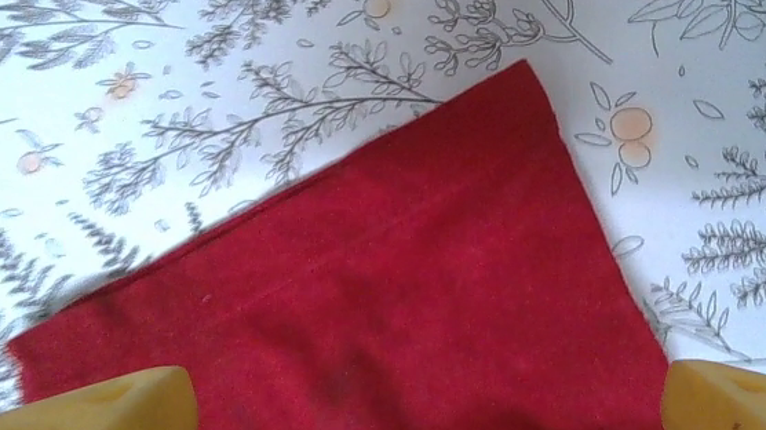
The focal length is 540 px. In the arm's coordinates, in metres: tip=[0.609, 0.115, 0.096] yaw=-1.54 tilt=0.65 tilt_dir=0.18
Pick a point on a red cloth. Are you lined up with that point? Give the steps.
Red cloth: pixel (411, 336)
Where the gripper would land if it went straight down: (453, 350)
Error right in the picture ~ -0.013 m
Error up in the picture ~ 0.004 m
Picture right, in the arm's axes = (cos(yaw), sin(yaw)) = (cos(-1.54), sin(-1.54)) = (0.031, -1.000)
Picture up, in the arm's axes = (-sin(yaw), cos(yaw)) = (1.000, 0.031)
Move = error right * picture right + error up * picture up = -0.013 * (0.031, -1.000) + 0.004 * (1.000, 0.031) = (0.004, 0.013) m
Target = tip + move = (0.609, 0.115) + (0.004, 0.013) = (0.613, 0.128) m
Distance to move = sqrt(0.004**2 + 0.013**2) = 0.014 m
Lined up (within 0.02 m)? 0.014 < 0.02, so yes
